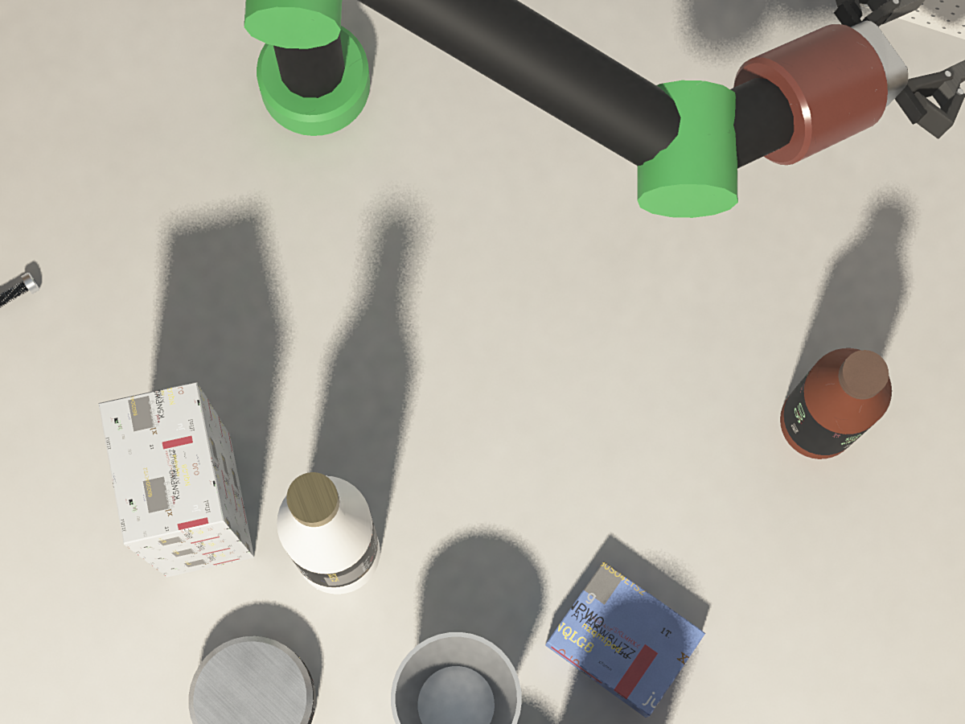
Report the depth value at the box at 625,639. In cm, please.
118.6 centimeters.
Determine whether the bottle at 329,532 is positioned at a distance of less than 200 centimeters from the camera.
Yes.
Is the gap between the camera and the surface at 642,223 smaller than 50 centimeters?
No.
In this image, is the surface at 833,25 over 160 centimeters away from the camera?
No.
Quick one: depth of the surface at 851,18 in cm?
117.0 centimeters.
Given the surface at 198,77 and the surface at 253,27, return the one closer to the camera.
The surface at 253,27.
